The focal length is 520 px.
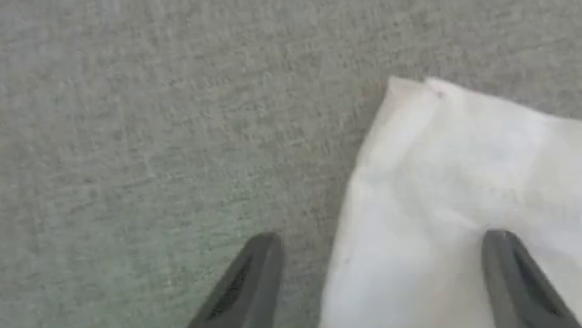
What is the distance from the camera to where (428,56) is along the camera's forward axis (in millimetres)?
101

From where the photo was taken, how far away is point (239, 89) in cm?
10.3

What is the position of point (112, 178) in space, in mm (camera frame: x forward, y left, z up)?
(102, 33, -3)

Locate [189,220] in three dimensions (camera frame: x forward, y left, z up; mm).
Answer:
(101, 19, -11)

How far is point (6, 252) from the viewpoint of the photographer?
0.102 meters

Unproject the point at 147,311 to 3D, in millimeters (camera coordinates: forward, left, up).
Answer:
(98, 26, -27)

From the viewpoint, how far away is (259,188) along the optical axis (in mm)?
101

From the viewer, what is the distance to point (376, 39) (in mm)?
103

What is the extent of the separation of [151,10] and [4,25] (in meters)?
0.029

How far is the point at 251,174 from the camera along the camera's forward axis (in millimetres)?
102

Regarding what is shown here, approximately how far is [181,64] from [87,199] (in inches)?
1.22

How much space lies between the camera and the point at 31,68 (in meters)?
0.106

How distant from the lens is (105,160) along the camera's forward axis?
0.102 m

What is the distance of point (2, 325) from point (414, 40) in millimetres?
95

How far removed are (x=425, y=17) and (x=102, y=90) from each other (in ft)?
0.208

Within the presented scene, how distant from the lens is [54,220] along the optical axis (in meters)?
0.101

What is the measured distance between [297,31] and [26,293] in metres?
0.071

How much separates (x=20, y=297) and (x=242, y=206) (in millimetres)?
44
